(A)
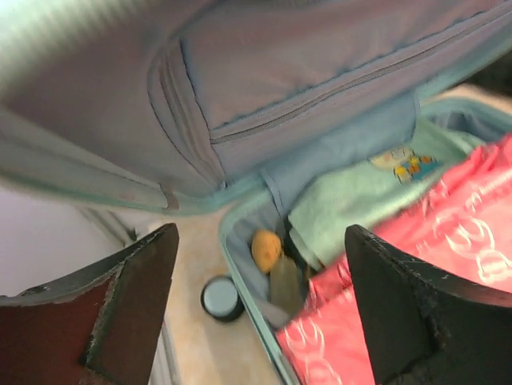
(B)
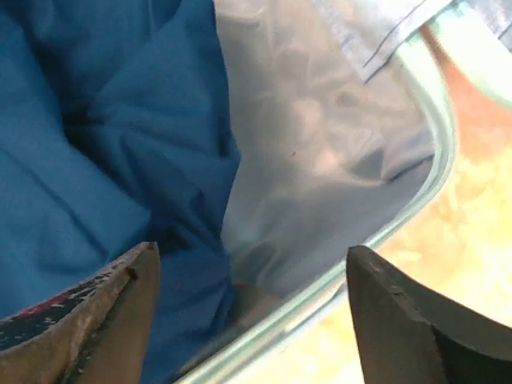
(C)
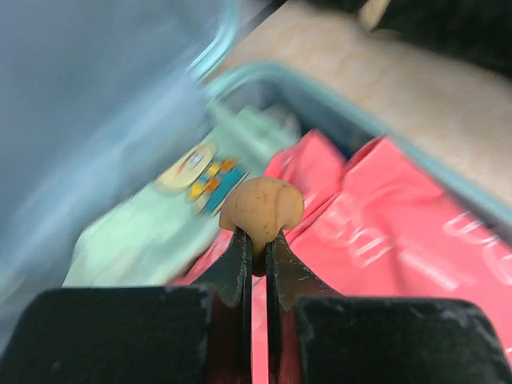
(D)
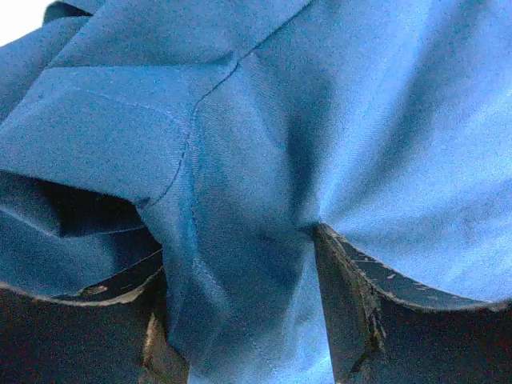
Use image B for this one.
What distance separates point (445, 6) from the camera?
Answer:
~0.220 m.
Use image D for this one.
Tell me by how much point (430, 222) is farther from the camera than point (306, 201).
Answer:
~0.022 m.
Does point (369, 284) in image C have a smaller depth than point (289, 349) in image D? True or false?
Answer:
False.
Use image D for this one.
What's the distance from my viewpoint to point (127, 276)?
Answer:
~0.087 m.
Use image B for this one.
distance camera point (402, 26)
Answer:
~0.228 m.
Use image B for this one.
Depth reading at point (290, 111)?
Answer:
~0.344 m.
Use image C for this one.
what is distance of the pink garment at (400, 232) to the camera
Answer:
~0.240 m.
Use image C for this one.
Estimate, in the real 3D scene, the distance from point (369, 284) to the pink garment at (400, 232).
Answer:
~0.047 m.
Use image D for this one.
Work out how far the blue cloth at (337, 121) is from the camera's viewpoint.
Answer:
~0.129 m.
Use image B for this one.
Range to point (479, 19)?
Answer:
~0.220 m.
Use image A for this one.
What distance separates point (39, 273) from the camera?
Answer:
~0.333 m.
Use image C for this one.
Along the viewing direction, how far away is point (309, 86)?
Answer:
~0.303 m.
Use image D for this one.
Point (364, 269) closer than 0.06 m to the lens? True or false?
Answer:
False.
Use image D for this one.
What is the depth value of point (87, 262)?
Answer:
~0.127 m.
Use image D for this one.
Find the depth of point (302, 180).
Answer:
~0.135 m.
